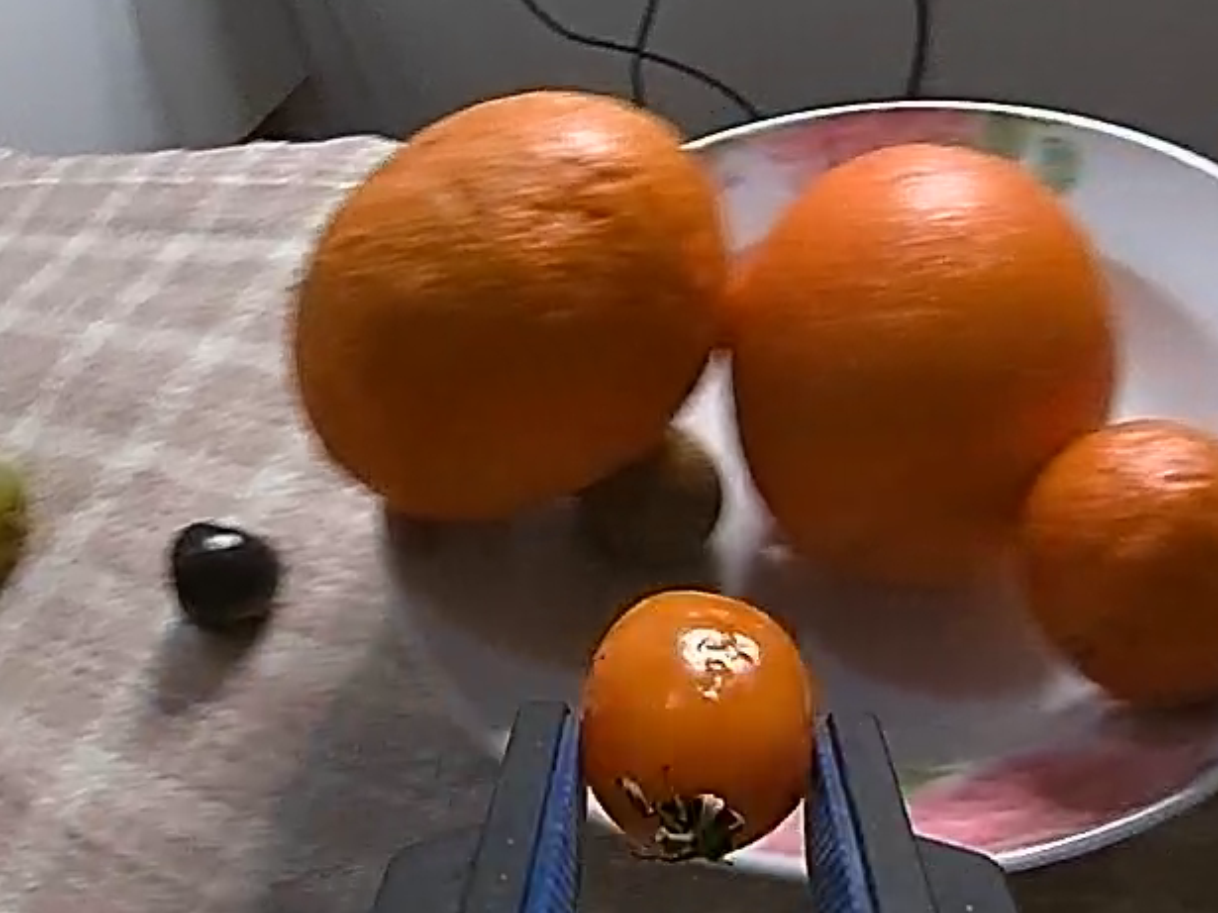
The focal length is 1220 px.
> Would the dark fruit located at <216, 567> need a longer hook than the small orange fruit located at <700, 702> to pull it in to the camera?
yes
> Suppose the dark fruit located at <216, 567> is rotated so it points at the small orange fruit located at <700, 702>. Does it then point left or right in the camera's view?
right
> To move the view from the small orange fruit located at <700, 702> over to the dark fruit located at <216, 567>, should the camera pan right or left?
left
